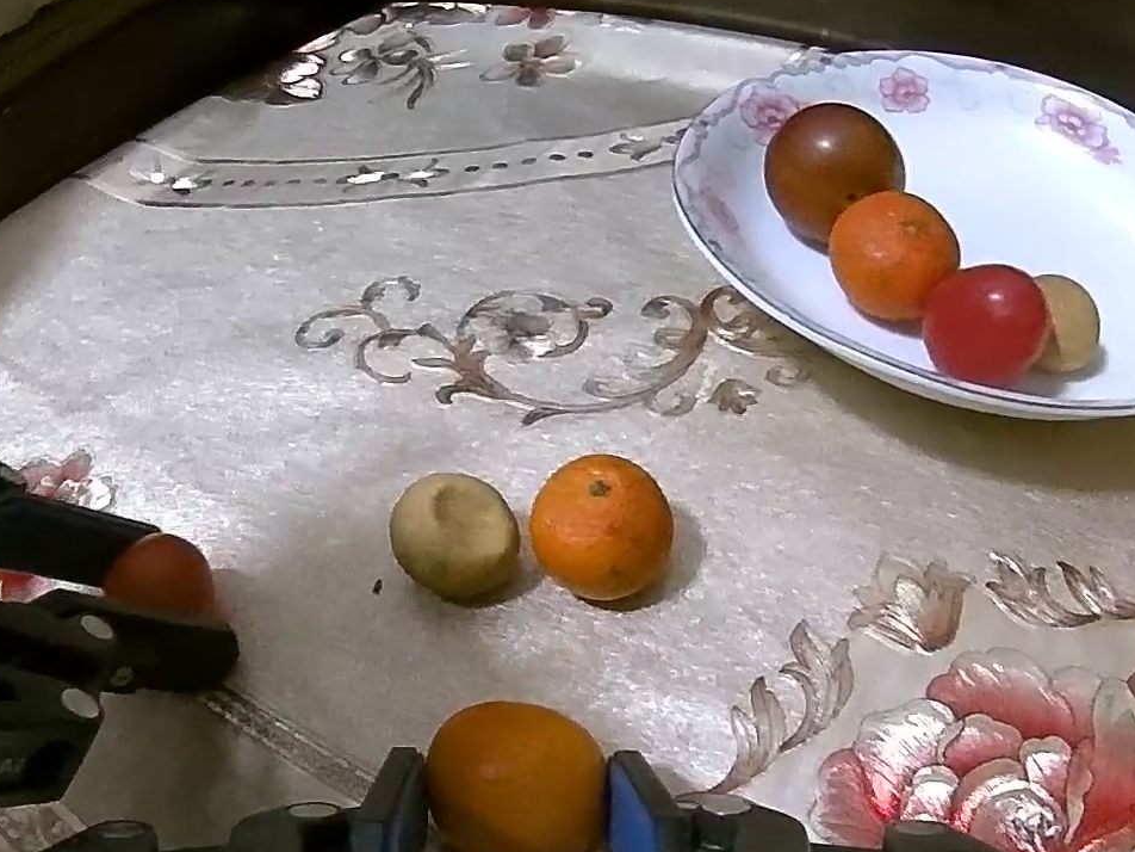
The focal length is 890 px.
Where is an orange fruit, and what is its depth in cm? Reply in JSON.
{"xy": [600, 516], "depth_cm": 17.7}
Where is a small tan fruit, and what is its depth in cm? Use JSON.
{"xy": [454, 531], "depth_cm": 18.5}
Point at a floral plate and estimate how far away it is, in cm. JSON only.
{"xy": [1043, 176], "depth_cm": 23.7}
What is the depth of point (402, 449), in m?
0.226
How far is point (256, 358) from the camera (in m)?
0.256
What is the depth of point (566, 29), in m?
0.342
